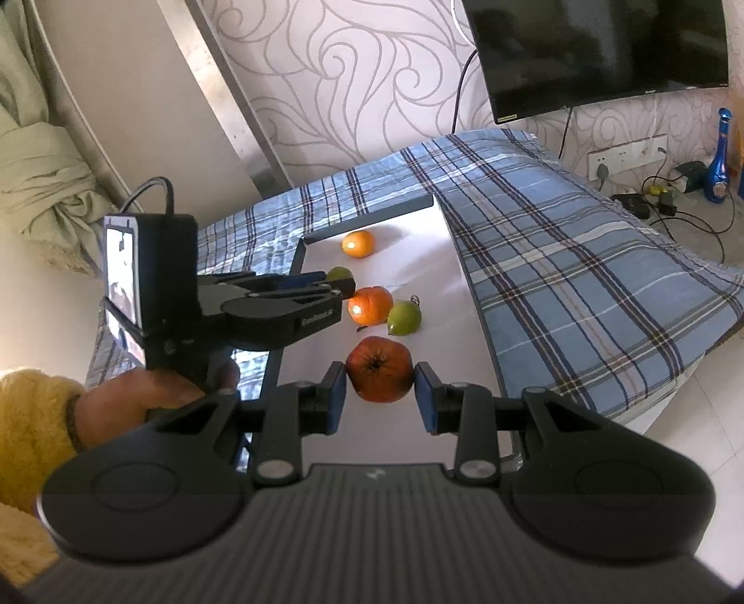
Please work out how wide the green fruit @ x=404, y=317 is. A rough figure will do. Say it as you would aloud.
Three centimetres.
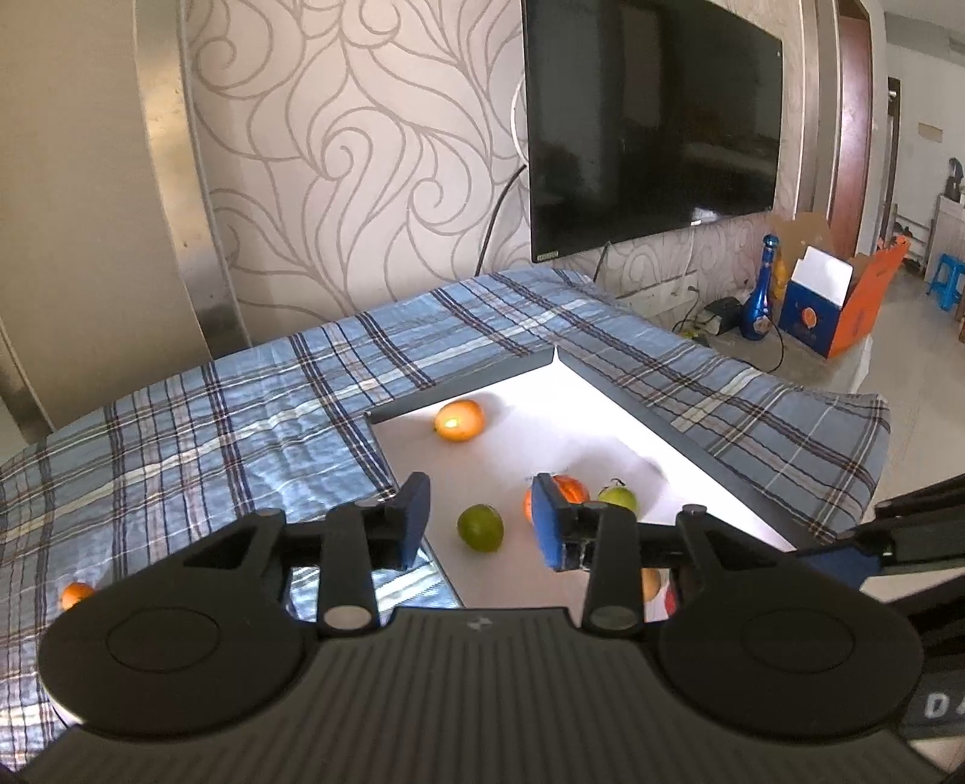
Please work out how wide the small orange fruit @ x=460, y=420 is. A rough figure will do. Say it as you would aloud.
Four centimetres.
